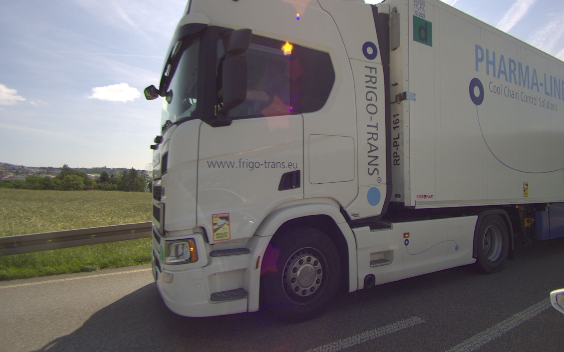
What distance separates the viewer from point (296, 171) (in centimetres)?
318

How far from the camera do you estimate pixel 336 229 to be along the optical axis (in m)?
3.40

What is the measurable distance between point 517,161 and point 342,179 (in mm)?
3972

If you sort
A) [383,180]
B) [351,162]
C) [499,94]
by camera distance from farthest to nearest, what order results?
[499,94], [383,180], [351,162]

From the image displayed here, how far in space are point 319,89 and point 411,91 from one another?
68.7 inches

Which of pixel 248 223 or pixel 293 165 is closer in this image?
pixel 293 165

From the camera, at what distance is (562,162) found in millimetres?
6253

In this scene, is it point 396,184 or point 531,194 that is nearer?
point 396,184

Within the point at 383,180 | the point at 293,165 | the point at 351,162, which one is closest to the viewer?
the point at 293,165

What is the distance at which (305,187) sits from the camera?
320 cm

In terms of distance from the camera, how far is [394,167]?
3818 mm

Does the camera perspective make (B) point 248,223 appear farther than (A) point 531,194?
No

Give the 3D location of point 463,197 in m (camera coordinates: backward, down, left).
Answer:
(-4.49, 0.30, -2.79)

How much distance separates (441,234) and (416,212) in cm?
55

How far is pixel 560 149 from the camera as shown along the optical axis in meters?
6.24

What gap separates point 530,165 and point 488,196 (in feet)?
4.99

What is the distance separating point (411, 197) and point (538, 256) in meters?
4.01

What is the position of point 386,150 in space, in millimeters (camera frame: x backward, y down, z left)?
(-3759, -352, -1331)

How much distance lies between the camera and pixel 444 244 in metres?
4.25

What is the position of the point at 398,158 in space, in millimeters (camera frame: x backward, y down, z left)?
(-3856, -248, -1519)

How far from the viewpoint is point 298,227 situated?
3121 millimetres

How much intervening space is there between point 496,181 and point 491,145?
605 millimetres

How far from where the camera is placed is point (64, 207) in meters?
13.5
